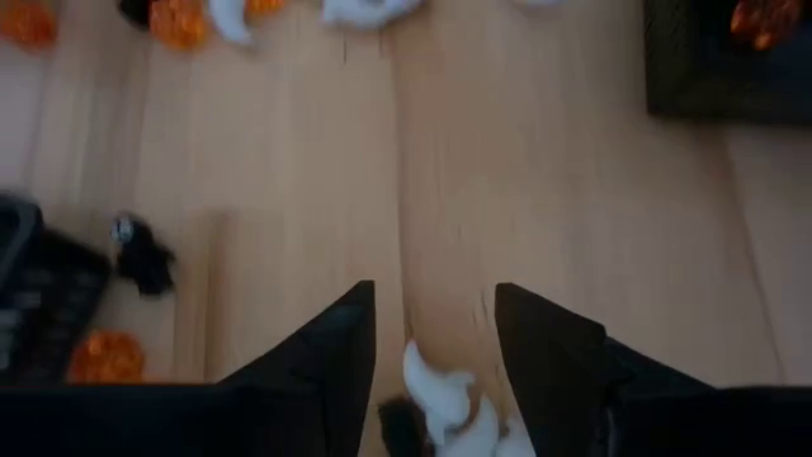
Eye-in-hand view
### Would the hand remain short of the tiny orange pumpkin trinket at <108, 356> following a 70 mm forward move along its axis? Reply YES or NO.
NO.

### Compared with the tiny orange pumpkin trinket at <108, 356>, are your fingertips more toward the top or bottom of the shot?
Top.

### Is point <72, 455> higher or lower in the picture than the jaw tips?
Lower.

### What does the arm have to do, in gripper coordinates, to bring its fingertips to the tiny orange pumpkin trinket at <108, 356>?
Left by 12.5 cm / down by 4.2 cm / forward by 3.2 cm.

